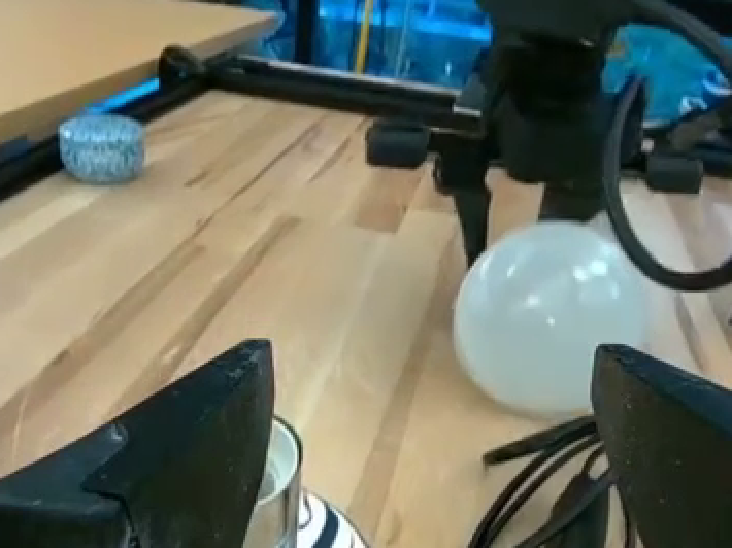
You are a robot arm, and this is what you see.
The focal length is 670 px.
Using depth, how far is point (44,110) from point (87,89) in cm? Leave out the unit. 7.6
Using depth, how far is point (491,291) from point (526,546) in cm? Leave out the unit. 10.3
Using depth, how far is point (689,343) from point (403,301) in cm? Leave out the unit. 17.8
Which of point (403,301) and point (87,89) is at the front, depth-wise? point (403,301)
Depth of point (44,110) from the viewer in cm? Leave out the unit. 64.9
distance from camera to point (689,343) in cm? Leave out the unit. 41.1
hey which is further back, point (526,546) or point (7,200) point (7,200)
